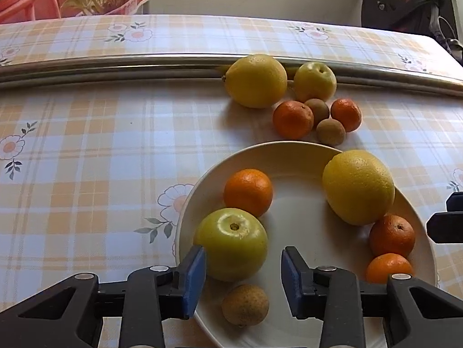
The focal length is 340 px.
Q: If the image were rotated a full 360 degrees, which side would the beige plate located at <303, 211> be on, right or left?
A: right
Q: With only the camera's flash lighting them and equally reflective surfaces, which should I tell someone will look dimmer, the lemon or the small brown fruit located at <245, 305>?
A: the lemon
